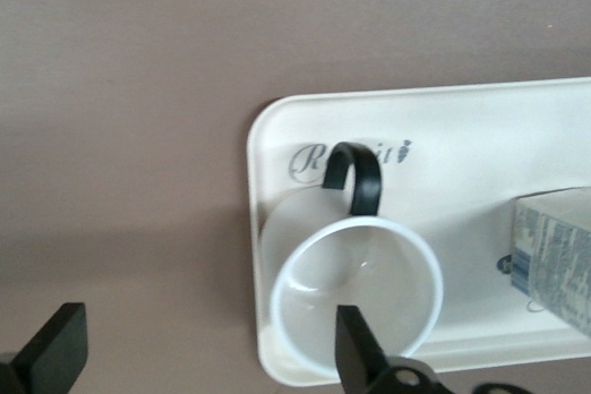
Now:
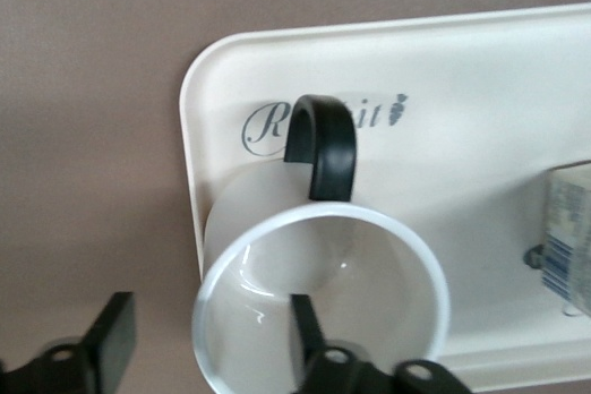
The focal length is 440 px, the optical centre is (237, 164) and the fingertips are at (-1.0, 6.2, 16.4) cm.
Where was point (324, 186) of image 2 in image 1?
[360, 205]
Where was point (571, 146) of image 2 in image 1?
[530, 181]
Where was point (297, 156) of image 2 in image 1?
[333, 184]
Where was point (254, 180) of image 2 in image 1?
[300, 201]
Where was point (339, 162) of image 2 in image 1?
[370, 189]
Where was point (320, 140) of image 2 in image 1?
[358, 175]
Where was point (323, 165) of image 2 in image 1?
[359, 192]
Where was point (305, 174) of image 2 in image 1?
[341, 197]
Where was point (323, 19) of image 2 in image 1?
[351, 86]
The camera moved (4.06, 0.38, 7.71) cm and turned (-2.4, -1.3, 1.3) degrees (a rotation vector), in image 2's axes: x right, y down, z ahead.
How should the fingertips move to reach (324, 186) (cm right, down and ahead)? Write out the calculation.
Same point in image 1: (360, 205)
Lens distortion: small
Corrected for the turn = (360, 205) rotated by (2.4, 1.3, -1.3) degrees = (371, 184)
Shift in x = 371 - 324 = 47 px
Pixels from centre = 371 - 237 = 134 px
Depth = (focal length × move right - pixels from centre × move ahead) / shift = (440 × 4.06 - 134 × 7.71) / 47 = (1786.4 - 1033.14) / 47 = 753.26 / 47 = 16.0 cm
Right of the camera = (x - centre x) × depth / focal length = (324 - 237) × 16.0 / 440 = 3.2 cm
Down from the camera = (y - centre y) × depth / focal length = (186 - 164) × 16.0 / 440 = 0.8 cm
From the fingertips = (right, down, depth) - fingertips = (3.2, 0.8, 16.0) - (-1.0, 6.2, 16.4) = (4.2, -5.4, -0.4) cm
Between the fingers? no
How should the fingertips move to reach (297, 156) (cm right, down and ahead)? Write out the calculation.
Same point in image 1: (333, 184)
Lens distortion: small
Corrected for the turn = (333, 184) rotated by (2.4, 1.3, -1.3) degrees = (344, 163)
Shift in x = 344 - 297 = 47 px
Pixels from centre = 344 - 237 = 107 px
Depth = (focal length × move right - pixels from centre × move ahead) / shift = (440 × 4.06 - 107 × 7.71) / 47 = (1786.4 - 824.97) / 47 = 961.43 / 47 = 20.5 cm
Right of the camera = (x - centre x) × depth / focal length = (297 - 237) × 20.5 / 440 = 2.8 cm
Down from the camera = (y - centre y) × depth / focal length = (156 - 164) × 20.5 / 440 = -0.4 cm
From the fingertips = (right, down, depth) - fingertips = (2.8, -0.4, 20.5) - (-1.0, 6.2, 16.4) = (3.8, -6.6, 4.1) cm
Between the fingers? no
